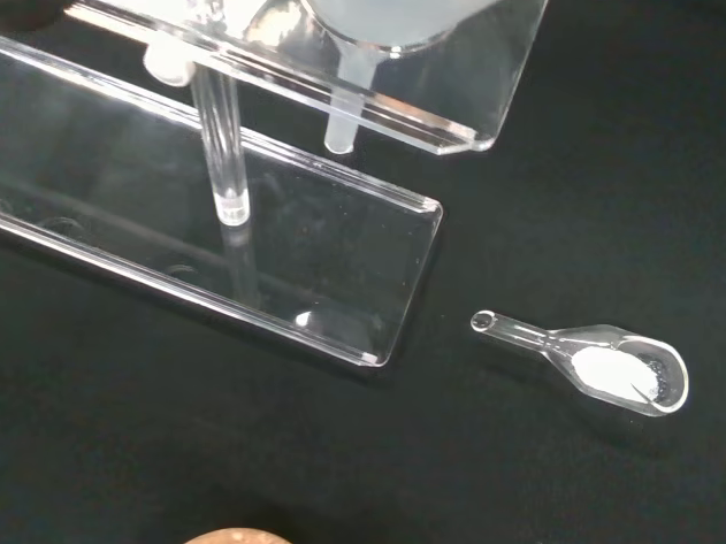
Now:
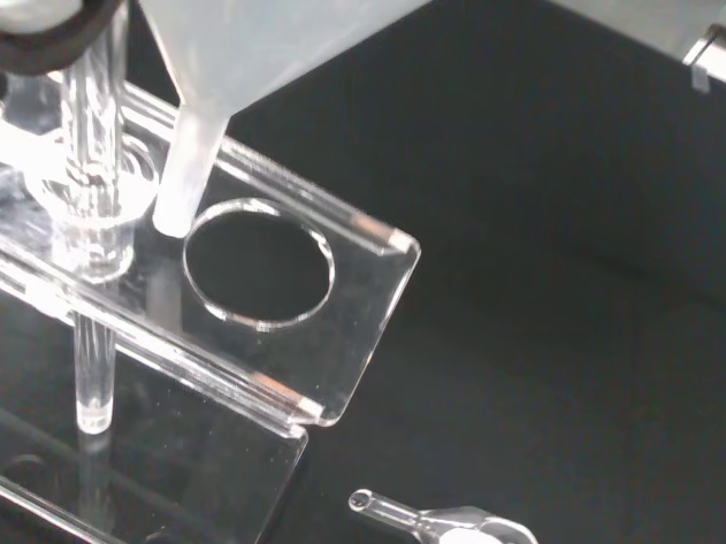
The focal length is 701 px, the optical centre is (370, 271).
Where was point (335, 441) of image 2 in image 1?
[454, 262]
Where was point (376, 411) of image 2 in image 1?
[498, 229]
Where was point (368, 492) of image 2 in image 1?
[491, 313]
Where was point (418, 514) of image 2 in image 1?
[546, 334]
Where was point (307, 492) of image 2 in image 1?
[427, 314]
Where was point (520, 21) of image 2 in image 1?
out of view
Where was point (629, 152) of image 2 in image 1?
out of view
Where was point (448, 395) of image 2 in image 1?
[580, 207]
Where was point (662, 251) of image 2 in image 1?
out of view
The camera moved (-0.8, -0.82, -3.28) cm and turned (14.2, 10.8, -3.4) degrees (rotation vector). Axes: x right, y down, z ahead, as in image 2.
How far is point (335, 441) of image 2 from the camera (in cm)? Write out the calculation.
Same point in image 1: (454, 262)
Lens distortion: small
With the camera's turn undone = (454, 262) rotated by (-14.2, -10.8, 3.4) degrees = (316, 440)
Parallax in x = 316 − 335 = -19 px
Pixels from centre = 316 − 370 = -54 px
Depth = (focal length × move right − pixels from centre × move ahead) / parallax = (701 × (-0.8) − (-54) × (-3.28)) / (-19) = (-560.8 − 177.12) / (-19) = -737.92 / (-19) = 38.8 cm
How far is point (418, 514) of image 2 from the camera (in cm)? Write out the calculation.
Same point in image 1: (546, 334)
Lens distortion: small
With the camera's turn undone = (546, 334) rotated by (-14.2, -10.8, 3.4) degrees = (406, 520)
Parallax in x = 406 − 418 = -12 px
Pixels from centre = 406 − 370 = 36 px
Depth = (focal length × move right − pixels from centre × move ahead) / parallax = (701 × (-0.8) − 36 × (-3.28)) / (-12) = (-560.8 − (-118.08)) / (-12) = -442.72 / (-12) = 36.9 cm
